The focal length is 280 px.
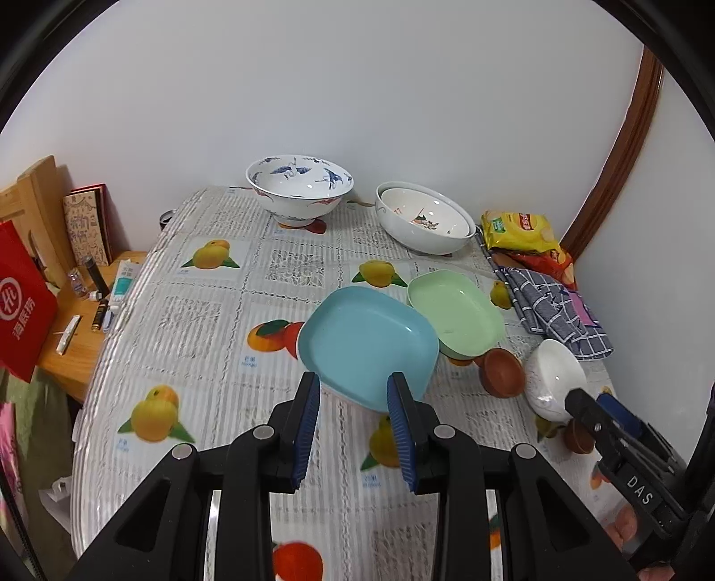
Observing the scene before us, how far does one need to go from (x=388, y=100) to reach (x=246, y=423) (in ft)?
1.795

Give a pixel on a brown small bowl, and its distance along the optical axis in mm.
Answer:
(502,371), 330 mm

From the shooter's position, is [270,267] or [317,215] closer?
[270,267]

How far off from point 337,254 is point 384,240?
4.08 inches

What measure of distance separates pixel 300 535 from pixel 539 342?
1.488ft

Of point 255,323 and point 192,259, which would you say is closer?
point 255,323

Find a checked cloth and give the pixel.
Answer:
[554, 299]

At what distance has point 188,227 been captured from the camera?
1.262 feet

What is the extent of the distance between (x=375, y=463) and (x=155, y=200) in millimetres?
675

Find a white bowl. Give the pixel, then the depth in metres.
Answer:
[554,380], 0.325 metres

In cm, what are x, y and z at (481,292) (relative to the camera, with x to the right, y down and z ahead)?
(20.0, -2.8, 39.9)

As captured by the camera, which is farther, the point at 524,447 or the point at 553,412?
the point at 553,412

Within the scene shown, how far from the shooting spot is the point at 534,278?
454 mm

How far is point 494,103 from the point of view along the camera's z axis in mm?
384

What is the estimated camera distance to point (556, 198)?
0.544 meters

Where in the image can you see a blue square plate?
(368, 342)

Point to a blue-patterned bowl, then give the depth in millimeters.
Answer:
[299,185], 479 millimeters

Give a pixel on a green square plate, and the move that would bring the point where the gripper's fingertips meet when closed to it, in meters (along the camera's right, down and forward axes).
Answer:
(455, 313), offset (0.154, -0.032, 0.263)

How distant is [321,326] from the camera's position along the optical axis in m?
0.308

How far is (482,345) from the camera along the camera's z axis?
0.346 m

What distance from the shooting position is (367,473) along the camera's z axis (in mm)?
227

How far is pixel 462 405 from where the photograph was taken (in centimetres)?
29.8

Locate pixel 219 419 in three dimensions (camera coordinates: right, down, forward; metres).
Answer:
(-0.129, 0.104, 0.227)
